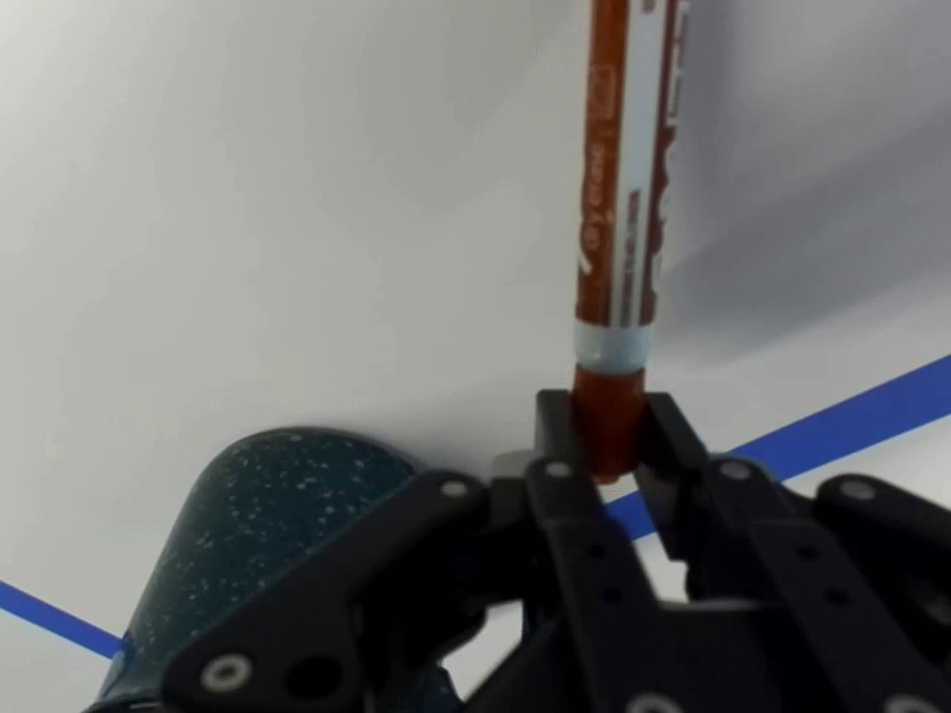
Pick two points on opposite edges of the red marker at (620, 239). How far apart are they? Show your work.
True size ≈ 1.6 cm
Edges: (579, 236), (661, 242)
Apparent size = sqrt((661 - 579)^2 + (242 - 236)^2) = 82 px
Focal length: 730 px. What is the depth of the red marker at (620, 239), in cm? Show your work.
Distance = focal length * true size / apparent size = 730 * 1.6 / 82 = 14.2 cm
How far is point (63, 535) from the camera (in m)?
0.295
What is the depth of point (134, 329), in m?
0.218
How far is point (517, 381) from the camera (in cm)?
22.2
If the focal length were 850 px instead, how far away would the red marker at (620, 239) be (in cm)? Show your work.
Distance = focal length * true size / apparent size = 850 * 1.6 / 82 = 16.6 cm
